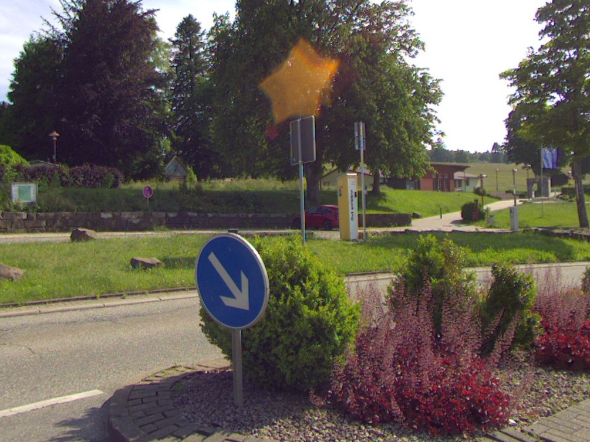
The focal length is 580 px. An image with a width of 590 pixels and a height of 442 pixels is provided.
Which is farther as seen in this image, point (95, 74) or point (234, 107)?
point (95, 74)

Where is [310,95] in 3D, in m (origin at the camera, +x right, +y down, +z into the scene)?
(1.02, -8.51, 41.18)

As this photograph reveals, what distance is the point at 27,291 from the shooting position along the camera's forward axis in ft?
27.6

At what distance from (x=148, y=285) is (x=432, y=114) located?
148 ft

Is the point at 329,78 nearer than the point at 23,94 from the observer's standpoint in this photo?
Yes

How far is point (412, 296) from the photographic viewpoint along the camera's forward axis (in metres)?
5.73

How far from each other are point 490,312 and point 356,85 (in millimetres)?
33646

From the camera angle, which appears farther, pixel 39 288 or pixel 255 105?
pixel 255 105

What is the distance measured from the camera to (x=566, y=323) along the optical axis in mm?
6161

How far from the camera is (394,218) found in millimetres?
42840

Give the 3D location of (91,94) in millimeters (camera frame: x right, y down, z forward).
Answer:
(-20807, -12411, 56340)

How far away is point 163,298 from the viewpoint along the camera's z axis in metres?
9.19

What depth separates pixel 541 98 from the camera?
24673 millimetres

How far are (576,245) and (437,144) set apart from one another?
1302 inches

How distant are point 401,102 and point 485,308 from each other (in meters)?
38.2

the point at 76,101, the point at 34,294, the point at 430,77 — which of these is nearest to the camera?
the point at 34,294

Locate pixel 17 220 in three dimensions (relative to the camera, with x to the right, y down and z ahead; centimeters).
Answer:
(-1207, 0, 2376)

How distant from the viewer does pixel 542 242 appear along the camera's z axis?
19.4m

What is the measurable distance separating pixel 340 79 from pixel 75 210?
2339cm

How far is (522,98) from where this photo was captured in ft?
83.8

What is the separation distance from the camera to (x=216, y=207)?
116 ft

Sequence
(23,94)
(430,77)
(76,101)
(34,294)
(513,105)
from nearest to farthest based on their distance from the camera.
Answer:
(34,294)
(513,105)
(430,77)
(76,101)
(23,94)

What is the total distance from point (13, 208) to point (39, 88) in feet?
143
